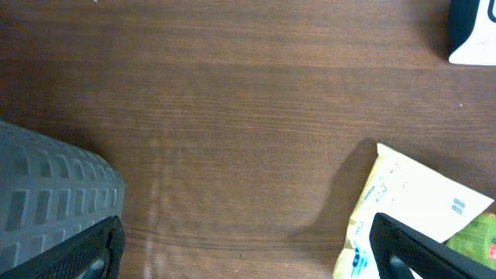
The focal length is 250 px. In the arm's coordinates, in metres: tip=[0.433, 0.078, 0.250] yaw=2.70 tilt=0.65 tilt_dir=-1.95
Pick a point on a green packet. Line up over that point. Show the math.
Green packet: pixel (473, 242)
Where the gripper would land: (257, 200)
Gap right in the image ~ 0.249 m
Gap up in the image ~ -0.045 m
Image right, in the arm's axes = (cos(yaw), sin(yaw)) = (cos(2.70), sin(2.70)) = (-0.904, 0.427)
Image up, in the arm's axes = (-sin(yaw), cos(yaw)) = (-0.427, -0.904)
Move = gap right * image right + gap up * image up = 0.249 * (-0.904, 0.427) + (-0.045) * (-0.427, -0.904) = (-0.206, 0.147) m
Goal = tip + move = (0.433, 0.078) + (-0.206, 0.147) = (0.227, 0.225) m
Distance to move = sqrt((-0.206)**2 + 0.147**2) = 0.253 m
Lined up to begin with (within 0.02 m)? 0.253 >= 0.02, so no
